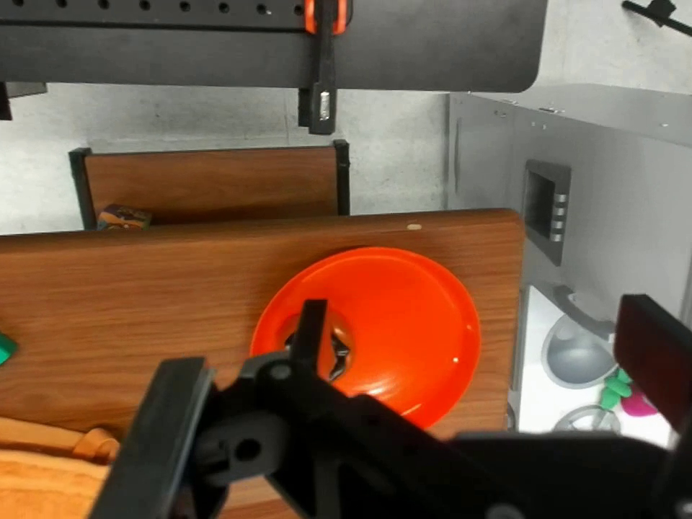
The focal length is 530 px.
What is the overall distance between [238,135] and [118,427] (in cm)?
72.4

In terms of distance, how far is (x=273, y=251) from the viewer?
1.267ft

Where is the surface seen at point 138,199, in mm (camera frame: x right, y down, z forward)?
(-382, -111, 1009)

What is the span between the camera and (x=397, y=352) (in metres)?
0.428

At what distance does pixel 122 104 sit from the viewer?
99.9 cm

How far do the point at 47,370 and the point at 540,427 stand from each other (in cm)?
72.4

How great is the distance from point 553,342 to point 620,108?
1.146 ft

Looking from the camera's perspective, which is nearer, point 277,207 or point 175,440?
point 175,440

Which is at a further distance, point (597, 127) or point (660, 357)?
point (597, 127)

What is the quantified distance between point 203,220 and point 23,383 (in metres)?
0.663

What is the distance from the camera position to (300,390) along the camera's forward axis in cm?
10.9

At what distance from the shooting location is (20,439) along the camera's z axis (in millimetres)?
409

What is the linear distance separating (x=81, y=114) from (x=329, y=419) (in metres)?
1.061

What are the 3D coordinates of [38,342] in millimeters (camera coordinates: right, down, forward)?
(-215, 58, 388)

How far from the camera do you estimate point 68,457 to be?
0.412 metres

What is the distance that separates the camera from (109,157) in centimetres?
97.9

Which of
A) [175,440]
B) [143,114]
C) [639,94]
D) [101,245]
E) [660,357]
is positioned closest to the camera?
[175,440]

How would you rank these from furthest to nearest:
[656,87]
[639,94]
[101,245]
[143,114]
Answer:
[656,87], [143,114], [639,94], [101,245]

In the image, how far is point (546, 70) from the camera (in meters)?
1.093

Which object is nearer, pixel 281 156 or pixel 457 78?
pixel 457 78

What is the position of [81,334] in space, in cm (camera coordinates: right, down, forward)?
(-18.7, 5.3, 39.0)

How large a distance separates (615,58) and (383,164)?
551 mm

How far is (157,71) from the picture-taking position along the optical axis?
14.61 inches
